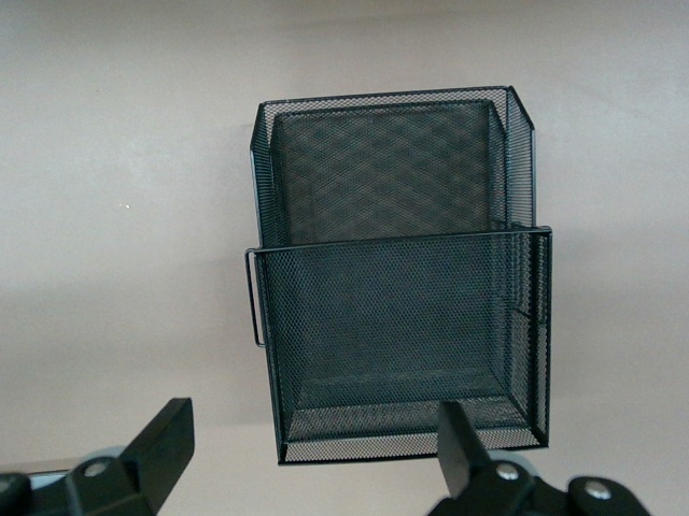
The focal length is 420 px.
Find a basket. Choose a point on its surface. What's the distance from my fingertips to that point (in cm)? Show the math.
Where the fingertips would meet: pixel (319, 411), depth ≈ 16.4 cm
Basket: pixel (401, 262), depth ≈ 49.5 cm
Ahead = object depth − fingertip depth = 49.5 − 16.4 = 33.1 cm
Right of the fingertips ≈ 7.5 cm
Down from the fingertips ≈ -5.6 cm
Distance = √(ahead² + right² + down²) = √(33.1² + 7.5² + (-5.6)²) = 34.4 cm
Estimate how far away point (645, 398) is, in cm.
52.4
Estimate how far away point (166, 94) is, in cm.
46.8
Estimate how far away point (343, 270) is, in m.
0.50
